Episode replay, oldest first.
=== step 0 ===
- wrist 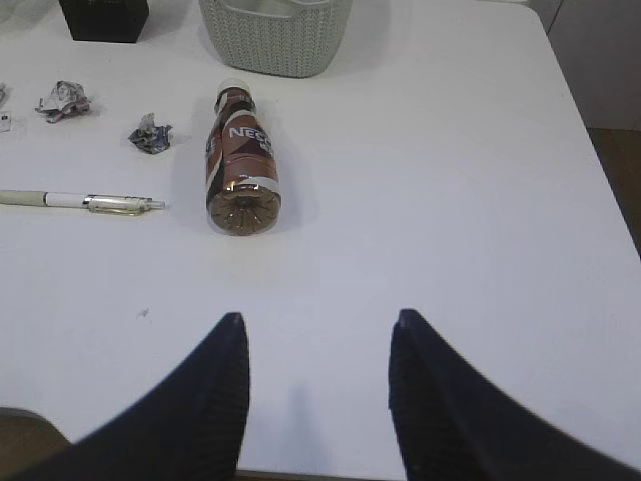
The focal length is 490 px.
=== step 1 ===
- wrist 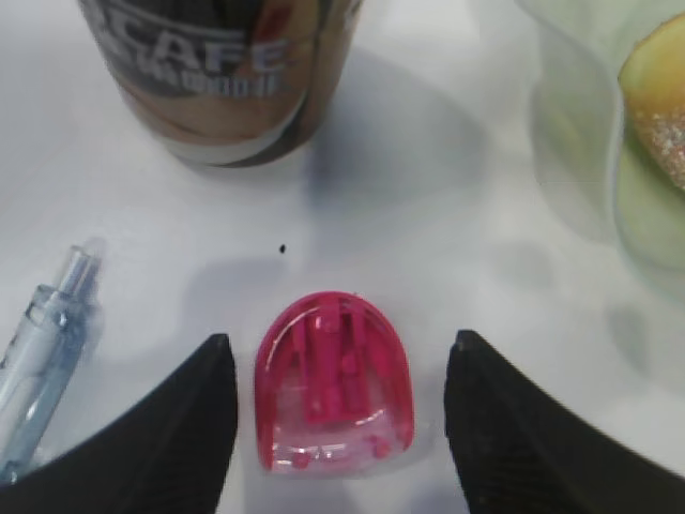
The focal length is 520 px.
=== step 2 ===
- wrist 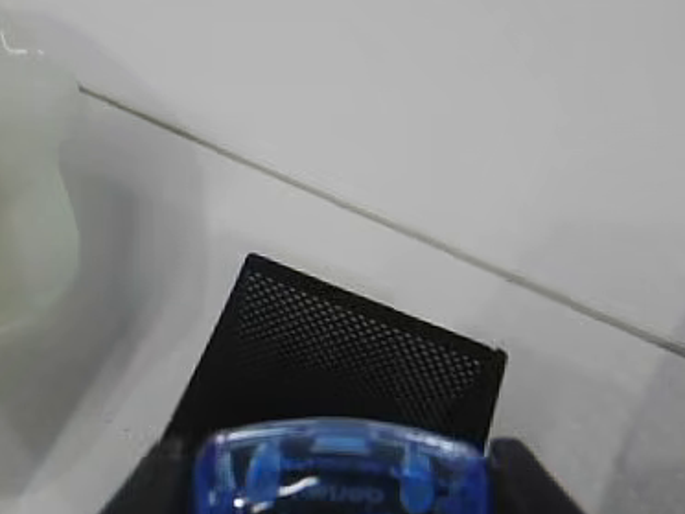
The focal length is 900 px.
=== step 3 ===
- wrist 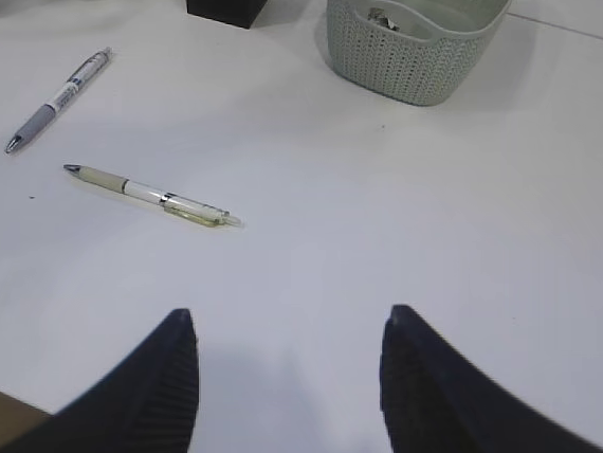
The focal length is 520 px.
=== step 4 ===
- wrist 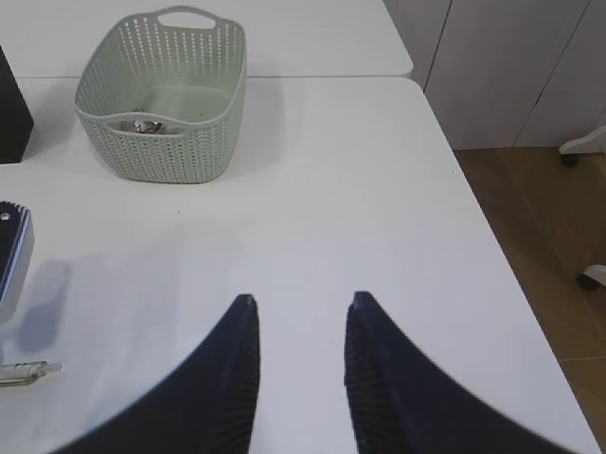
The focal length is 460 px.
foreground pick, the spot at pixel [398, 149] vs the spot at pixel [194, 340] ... The spot at pixel [194, 340]
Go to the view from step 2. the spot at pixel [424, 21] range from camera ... 0.429 m
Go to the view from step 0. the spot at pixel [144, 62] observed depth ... 0.546 m
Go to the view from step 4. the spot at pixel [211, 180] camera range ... 0.501 m
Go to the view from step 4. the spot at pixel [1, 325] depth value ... 0.378 m
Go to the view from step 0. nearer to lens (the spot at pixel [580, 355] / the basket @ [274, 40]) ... The spot at pixel [580, 355]
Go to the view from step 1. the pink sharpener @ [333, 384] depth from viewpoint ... 0.125 m
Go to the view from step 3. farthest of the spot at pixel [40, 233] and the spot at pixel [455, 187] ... The spot at pixel [455, 187]
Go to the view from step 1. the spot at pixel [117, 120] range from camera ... 0.146 m
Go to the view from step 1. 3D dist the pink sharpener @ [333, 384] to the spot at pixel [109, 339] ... 0.057 m
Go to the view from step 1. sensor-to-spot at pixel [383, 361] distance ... 0.130 m
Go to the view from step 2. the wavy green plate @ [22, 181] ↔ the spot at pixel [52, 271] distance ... 0.039 m
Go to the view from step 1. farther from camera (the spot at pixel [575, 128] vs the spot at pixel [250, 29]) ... The spot at pixel [575, 128]
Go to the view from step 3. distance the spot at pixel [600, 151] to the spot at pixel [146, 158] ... 0.408 m
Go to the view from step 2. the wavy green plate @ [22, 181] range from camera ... 0.311 m
